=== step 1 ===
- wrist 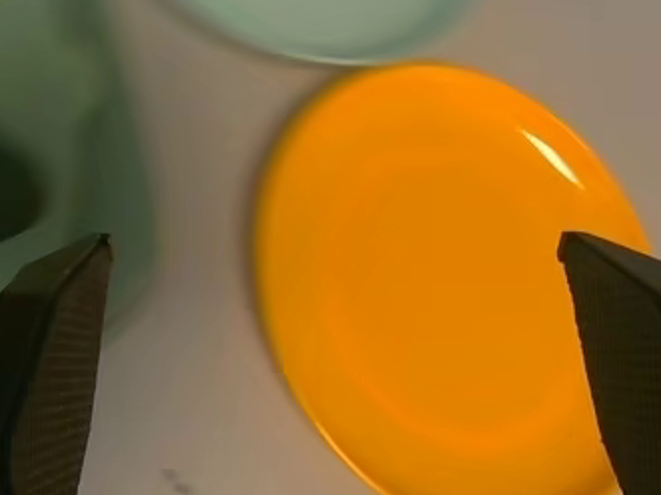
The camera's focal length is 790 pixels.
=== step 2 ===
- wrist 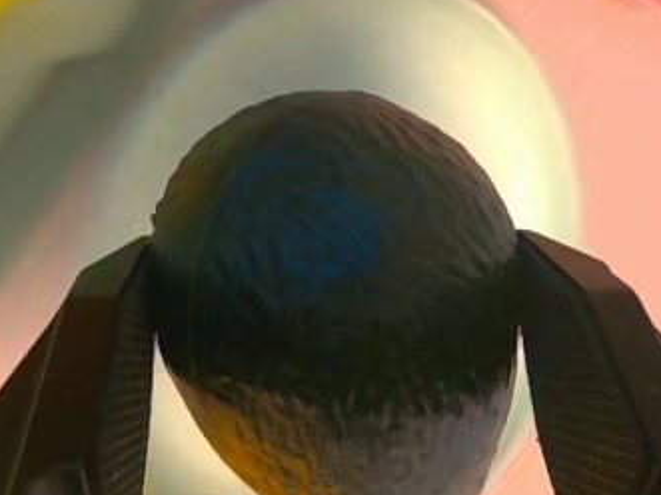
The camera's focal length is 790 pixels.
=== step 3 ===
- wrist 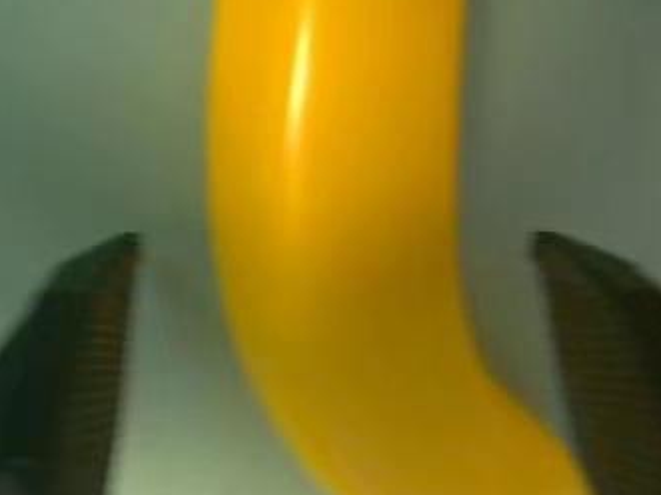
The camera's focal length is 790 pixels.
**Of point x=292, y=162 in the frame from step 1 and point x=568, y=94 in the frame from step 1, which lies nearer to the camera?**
point x=292, y=162 in the frame from step 1

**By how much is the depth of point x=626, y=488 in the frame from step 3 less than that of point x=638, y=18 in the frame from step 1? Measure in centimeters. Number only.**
32.7

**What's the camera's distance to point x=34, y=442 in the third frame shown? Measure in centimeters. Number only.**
8.4

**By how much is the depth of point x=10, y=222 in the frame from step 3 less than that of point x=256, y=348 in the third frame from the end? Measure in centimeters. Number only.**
15.9

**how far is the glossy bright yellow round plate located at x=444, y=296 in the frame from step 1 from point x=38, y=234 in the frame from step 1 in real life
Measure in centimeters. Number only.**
16.0

